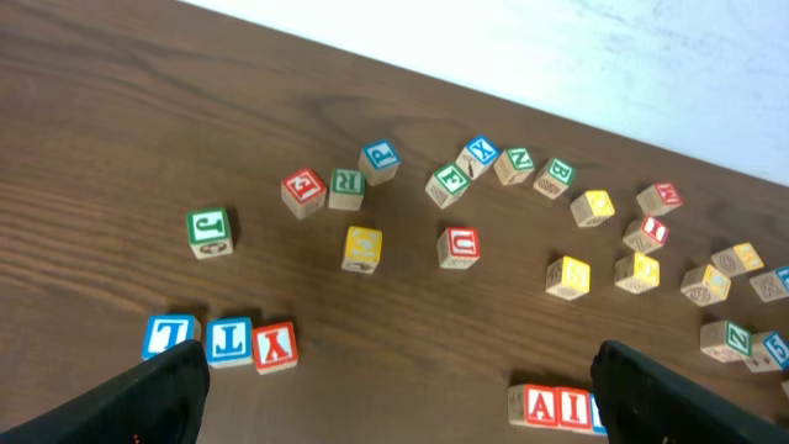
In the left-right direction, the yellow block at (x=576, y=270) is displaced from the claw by 0.176 meters to the right.
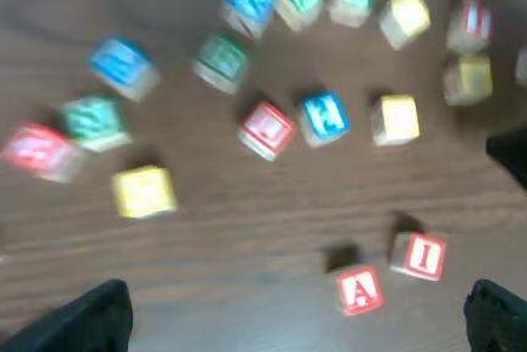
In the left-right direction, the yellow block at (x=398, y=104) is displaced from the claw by 0.088 meters to the right.
